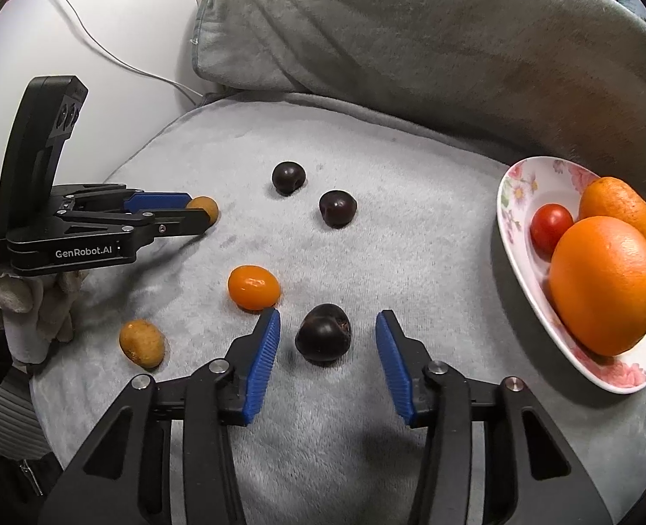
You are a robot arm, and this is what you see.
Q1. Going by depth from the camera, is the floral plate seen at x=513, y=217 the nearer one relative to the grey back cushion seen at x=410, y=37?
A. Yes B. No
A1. A.

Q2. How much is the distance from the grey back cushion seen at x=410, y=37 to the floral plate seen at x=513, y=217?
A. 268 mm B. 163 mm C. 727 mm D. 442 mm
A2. B.

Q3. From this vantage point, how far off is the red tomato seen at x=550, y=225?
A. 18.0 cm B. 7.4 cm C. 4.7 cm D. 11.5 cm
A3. D.

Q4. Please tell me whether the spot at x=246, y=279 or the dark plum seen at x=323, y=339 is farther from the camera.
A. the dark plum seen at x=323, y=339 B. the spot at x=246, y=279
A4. B.

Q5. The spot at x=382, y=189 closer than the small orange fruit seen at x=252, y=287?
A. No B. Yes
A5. A.

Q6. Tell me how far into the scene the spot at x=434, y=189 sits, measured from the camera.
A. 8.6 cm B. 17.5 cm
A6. B.

